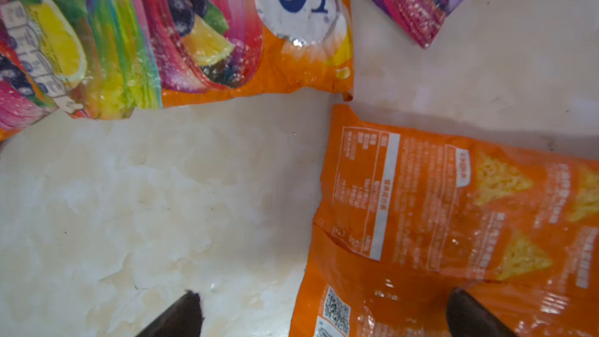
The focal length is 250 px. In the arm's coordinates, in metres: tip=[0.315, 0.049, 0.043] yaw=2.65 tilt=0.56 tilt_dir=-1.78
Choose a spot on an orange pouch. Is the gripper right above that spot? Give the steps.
Orange pouch: pixel (541, 229)
Where the gripper would land: (332, 285)
Gap right in the image ≈ 0.082 m
Gap up in the image ≈ 0.027 m
Image right, in the arm's axes = (cos(yaw), sin(yaw)) = (cos(2.65), sin(2.65)) = (-0.882, 0.472)
Image up, in the arm's axes = (-sin(yaw), cos(yaw)) = (-0.472, -0.882)
Move = gap right × image right + gap up × image up = 0.082 × (-0.882, 0.472) + 0.027 × (-0.472, -0.882) = (-0.085, 0.015) m
New position = tip + move = (0.315, 0.049) + (-0.085, 0.015) = (0.230, 0.064) m
Distance to move = √((-0.085)² + 0.015²) = 0.086 m
Lined up (within 0.02 m)? 0.086 ≥ 0.02, so no
